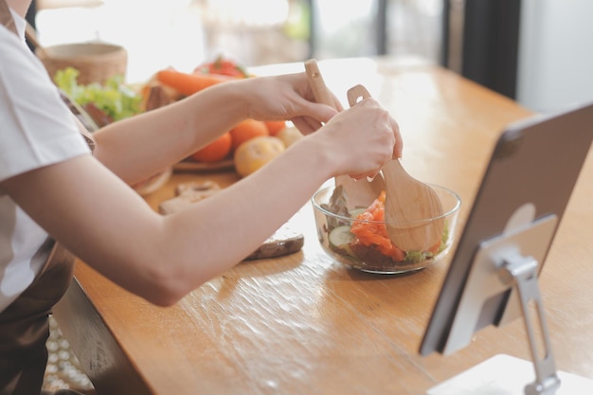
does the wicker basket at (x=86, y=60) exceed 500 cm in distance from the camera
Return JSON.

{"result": false}

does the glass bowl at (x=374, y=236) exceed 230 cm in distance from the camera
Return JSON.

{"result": false}

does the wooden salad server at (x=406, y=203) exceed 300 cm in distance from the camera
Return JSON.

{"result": false}

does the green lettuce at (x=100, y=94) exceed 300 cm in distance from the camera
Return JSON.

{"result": false}

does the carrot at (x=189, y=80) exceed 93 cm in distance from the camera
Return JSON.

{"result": true}

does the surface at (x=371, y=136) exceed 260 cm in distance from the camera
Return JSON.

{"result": false}

